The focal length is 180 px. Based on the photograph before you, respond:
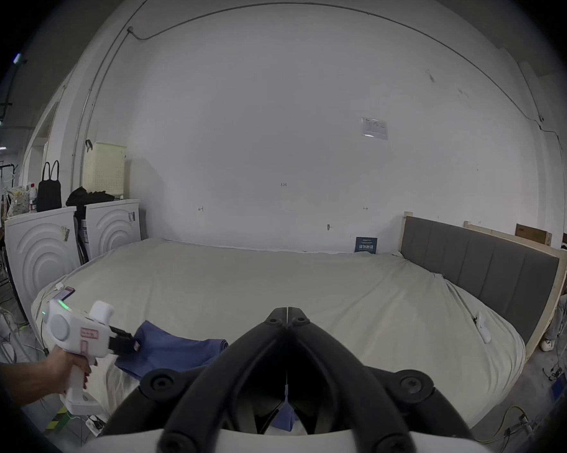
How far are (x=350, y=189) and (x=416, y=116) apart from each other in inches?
37.84

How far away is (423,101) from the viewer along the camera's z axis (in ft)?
3.496

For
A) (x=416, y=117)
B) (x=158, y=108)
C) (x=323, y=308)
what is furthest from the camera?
(x=158, y=108)

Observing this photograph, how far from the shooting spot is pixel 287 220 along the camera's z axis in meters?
1.314

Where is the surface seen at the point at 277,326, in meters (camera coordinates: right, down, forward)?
(-0.003, 0.052, 0.086)

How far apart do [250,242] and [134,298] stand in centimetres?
92.4

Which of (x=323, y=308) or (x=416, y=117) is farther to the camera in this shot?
(x=416, y=117)

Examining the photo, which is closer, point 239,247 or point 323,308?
point 323,308

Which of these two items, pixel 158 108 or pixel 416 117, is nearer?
pixel 416 117

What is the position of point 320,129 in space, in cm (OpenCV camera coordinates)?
(26.8, -71.5, 120.4)

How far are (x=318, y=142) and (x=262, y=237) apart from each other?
80.9cm

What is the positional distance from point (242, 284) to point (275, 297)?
164mm

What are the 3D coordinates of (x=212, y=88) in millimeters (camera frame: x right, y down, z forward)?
(-609, -1183, 1189)

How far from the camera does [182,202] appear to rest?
4.431 feet

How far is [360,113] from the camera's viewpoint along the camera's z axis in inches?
45.56

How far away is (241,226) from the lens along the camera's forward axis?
4.400 feet

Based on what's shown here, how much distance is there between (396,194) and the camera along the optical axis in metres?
1.229

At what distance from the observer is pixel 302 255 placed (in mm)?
1172

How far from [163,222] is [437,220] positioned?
2425 millimetres

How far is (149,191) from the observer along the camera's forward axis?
1360 mm

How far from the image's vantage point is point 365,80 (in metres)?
1.098

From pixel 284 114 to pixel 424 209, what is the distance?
1.358 metres

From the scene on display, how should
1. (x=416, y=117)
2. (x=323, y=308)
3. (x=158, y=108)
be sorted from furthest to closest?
1. (x=158, y=108)
2. (x=416, y=117)
3. (x=323, y=308)
